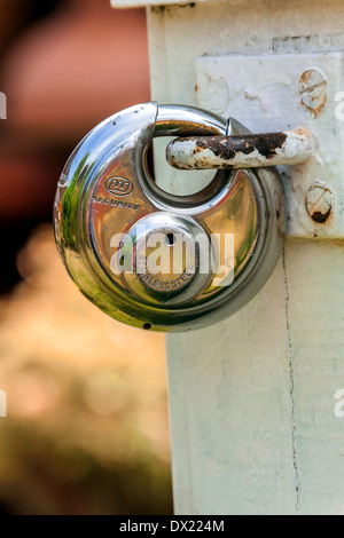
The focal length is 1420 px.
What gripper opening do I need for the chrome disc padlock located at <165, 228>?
7.0 cm.

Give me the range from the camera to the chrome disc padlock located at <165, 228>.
42.4 cm.

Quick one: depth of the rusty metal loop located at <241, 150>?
41.7 cm.

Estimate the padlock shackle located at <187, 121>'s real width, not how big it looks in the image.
0.9 cm.

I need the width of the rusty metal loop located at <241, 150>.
1.0 cm.

